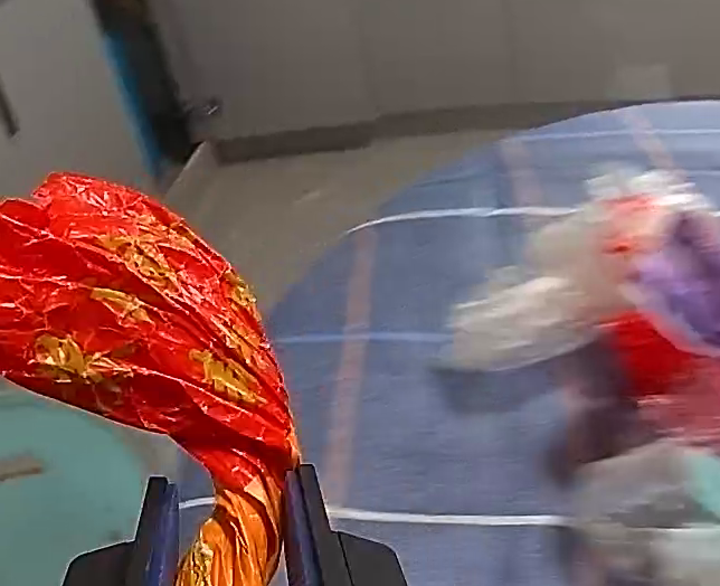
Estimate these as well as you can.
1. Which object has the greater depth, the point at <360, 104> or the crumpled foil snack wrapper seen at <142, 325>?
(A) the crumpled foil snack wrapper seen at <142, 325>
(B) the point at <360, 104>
(B) the point at <360, 104>
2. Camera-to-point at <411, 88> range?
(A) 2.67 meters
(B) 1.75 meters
(B) 1.75 meters
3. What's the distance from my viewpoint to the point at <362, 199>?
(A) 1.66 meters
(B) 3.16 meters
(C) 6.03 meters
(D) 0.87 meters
(A) 1.66 meters
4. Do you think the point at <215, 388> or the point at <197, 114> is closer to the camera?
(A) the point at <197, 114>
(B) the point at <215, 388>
(B) the point at <215, 388>
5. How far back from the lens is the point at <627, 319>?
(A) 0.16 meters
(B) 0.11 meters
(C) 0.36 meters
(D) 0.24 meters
(D) 0.24 meters
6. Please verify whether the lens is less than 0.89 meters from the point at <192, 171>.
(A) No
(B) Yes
(A) No
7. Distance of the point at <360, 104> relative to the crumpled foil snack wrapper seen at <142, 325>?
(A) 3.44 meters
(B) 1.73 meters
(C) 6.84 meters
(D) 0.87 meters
(B) 1.73 meters
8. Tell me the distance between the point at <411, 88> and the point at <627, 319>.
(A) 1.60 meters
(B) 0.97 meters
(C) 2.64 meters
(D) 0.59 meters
(A) 1.60 meters
